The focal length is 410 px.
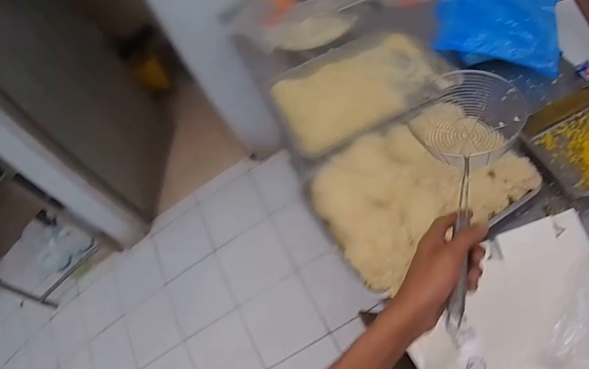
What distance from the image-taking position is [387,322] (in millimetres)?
335

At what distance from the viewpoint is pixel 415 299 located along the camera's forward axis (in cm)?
33.3

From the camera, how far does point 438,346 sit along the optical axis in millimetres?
573

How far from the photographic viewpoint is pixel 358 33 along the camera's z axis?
102.6 cm

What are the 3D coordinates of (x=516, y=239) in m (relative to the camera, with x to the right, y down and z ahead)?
(0.372, 0.084, 0.606)

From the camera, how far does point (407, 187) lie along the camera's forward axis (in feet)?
2.114

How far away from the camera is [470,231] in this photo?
34.2cm

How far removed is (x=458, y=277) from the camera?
0.338 m

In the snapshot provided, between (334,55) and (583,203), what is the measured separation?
2.247 feet

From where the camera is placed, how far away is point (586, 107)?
724 mm

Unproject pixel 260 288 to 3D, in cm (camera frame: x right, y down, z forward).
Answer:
(-15.2, 43.4, 168.9)

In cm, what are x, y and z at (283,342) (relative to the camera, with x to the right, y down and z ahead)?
(-6.1, 62.4, 153.7)

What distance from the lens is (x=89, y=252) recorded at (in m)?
1.949

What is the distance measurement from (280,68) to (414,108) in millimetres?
390
